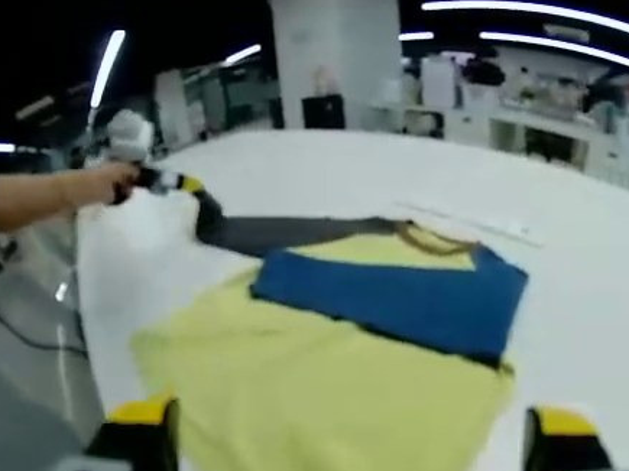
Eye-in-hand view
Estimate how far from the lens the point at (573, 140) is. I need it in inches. 85.5 in.
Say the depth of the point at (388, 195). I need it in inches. 23.9 in.
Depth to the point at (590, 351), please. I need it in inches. 7.8 in.
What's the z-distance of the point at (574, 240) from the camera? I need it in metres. 0.380 m.
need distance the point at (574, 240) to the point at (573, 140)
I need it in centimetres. 300.9 cm.
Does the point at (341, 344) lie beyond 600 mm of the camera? No.
